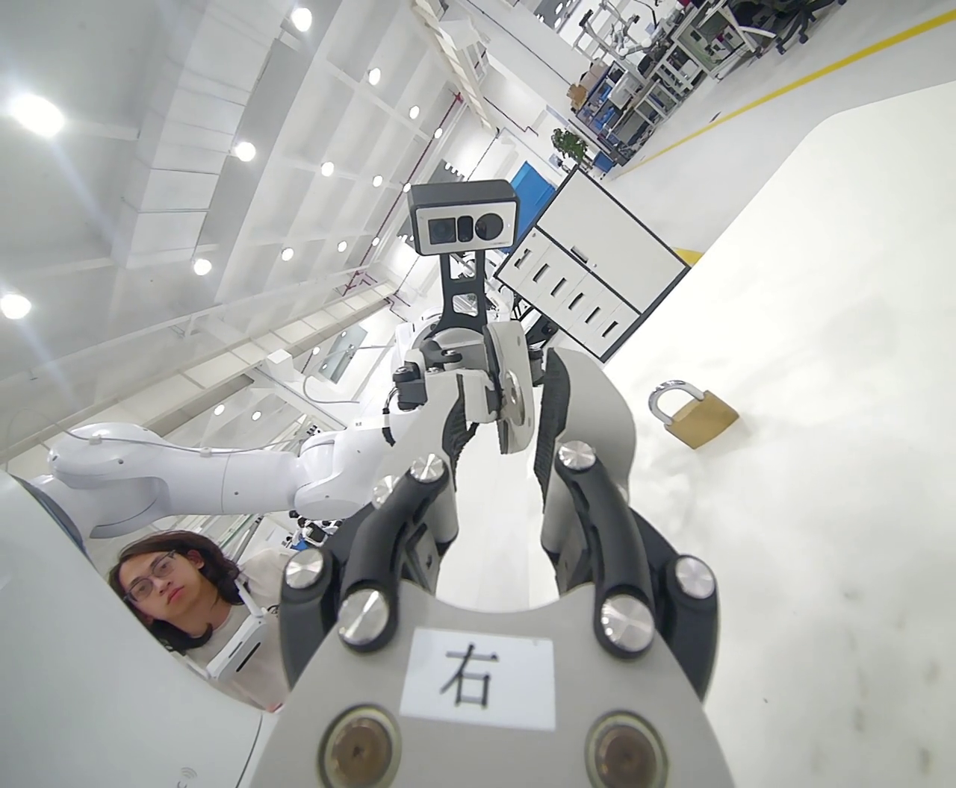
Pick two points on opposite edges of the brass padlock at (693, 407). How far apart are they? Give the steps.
Actual span ≈ 4.3 cm
Endpoints: (673, 434), (706, 391)
Apparent span = sqrt((706 - 673)^2 + (434 - 391)^2) = 54 px
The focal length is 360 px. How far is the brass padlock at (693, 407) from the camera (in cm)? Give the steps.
Depth = focal length * actual span / apparent span = 360 * 4.3 / 54 = 28.7 cm
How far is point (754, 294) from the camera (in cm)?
32.5
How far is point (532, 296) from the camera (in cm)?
208.0
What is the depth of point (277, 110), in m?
3.165
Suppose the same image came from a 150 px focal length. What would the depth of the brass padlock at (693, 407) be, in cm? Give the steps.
Depth = focal length * actual span / apparent span = 150 * 4.3 / 54 = 11.9 cm
